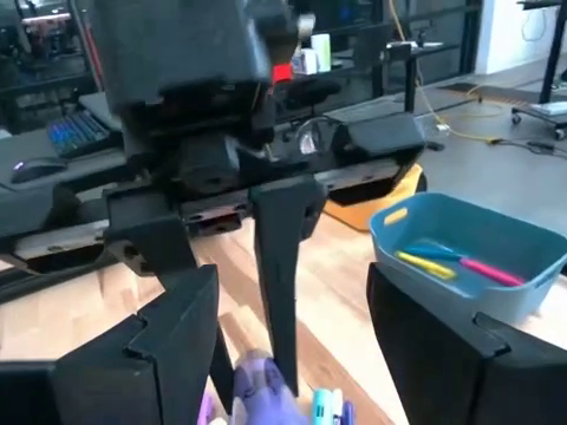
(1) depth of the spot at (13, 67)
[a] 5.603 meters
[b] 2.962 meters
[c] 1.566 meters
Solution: [b] 2.962 meters
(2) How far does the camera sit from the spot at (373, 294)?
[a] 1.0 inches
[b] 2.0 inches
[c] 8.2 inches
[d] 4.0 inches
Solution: [d] 4.0 inches
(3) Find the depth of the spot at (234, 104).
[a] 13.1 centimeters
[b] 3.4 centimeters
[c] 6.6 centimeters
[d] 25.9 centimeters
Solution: [a] 13.1 centimeters
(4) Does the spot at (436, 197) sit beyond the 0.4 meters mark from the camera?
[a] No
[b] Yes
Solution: [b] Yes
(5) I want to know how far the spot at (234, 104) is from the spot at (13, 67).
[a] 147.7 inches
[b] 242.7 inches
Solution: [a] 147.7 inches
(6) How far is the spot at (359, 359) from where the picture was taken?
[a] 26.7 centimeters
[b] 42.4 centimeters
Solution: [b] 42.4 centimeters
